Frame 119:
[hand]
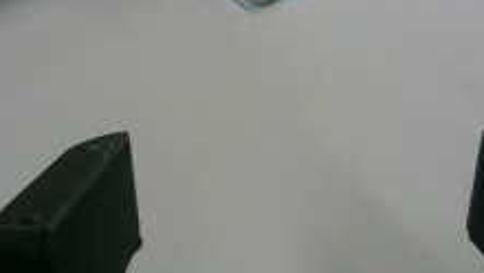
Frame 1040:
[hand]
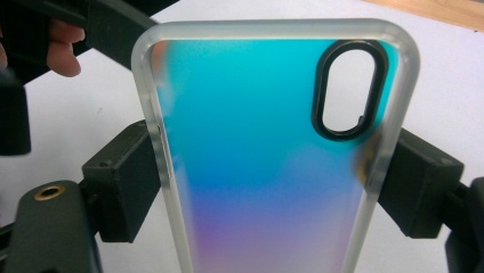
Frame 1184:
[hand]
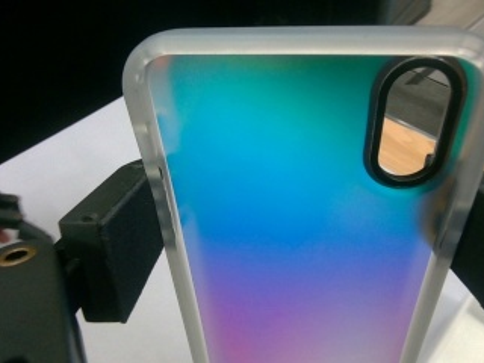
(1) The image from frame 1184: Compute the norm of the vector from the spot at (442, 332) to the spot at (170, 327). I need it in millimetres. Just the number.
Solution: 256
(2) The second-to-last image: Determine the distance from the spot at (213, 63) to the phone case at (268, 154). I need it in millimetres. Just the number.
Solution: 30
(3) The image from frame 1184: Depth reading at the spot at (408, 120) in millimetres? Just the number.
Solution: 1373
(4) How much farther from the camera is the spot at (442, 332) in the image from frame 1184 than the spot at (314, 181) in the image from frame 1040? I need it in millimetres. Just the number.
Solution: 201
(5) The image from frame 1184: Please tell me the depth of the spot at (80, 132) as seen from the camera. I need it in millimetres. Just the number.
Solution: 554
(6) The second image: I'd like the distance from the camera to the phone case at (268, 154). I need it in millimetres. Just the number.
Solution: 73
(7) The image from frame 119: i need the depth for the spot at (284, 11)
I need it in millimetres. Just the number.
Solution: 269
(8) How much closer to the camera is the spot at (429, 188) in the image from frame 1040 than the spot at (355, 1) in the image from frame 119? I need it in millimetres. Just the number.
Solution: 193
